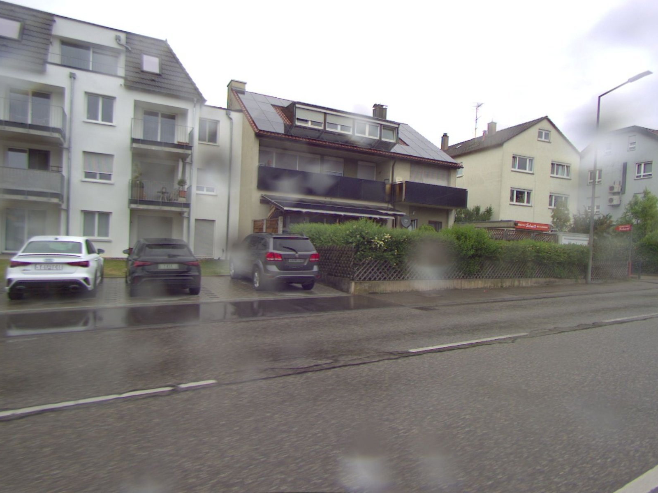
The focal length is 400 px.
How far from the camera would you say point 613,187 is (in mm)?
41453

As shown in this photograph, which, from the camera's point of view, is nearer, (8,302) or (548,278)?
(8,302)

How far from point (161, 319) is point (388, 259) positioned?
672 centimetres

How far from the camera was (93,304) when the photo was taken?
8.97 meters

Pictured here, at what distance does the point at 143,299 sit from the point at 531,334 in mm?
8191

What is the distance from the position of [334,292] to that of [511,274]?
8535mm

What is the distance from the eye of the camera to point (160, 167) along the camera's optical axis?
72.6 ft

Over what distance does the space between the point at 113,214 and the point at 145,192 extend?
2318 millimetres

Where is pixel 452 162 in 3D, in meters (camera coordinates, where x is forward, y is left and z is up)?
(27.94, -8.32, 5.44)

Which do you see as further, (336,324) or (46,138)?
(46,138)

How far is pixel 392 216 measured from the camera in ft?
82.1

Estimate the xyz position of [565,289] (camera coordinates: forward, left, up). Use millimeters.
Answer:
(15257, -8600, -1512)

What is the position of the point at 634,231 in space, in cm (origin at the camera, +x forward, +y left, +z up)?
(3462, -2501, 117)

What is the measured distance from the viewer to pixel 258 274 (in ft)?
37.3

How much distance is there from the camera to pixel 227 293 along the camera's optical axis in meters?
10.6

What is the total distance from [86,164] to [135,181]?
2.78 metres

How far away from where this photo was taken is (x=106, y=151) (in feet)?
65.5

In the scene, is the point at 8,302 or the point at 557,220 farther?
the point at 557,220

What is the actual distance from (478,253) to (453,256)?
4.28 ft

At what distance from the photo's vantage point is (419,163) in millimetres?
27430

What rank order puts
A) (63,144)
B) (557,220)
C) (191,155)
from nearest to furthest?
1. (63,144)
2. (191,155)
3. (557,220)

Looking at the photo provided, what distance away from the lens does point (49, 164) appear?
1948cm

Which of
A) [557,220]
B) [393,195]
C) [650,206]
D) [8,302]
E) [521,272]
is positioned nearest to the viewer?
[8,302]
